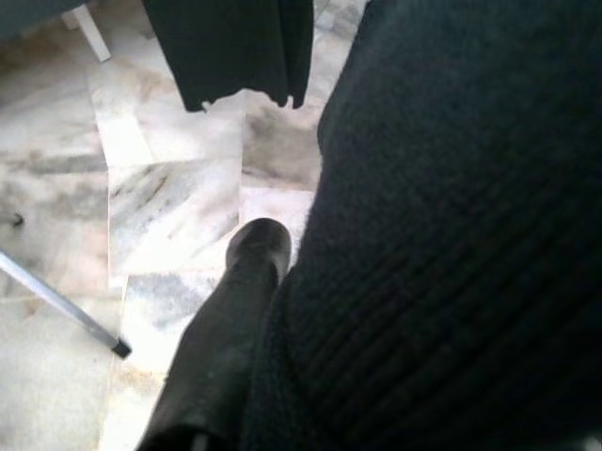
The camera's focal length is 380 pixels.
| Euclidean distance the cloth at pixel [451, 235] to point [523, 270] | 2.4 centimeters |
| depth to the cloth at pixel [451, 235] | 6.0 centimeters |
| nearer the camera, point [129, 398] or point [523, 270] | point [523, 270] |
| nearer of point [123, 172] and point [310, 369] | point [310, 369] |
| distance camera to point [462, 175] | 6.1 centimeters |
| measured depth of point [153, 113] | 108.9 centimeters |
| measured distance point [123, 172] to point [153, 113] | 22.0 centimeters |
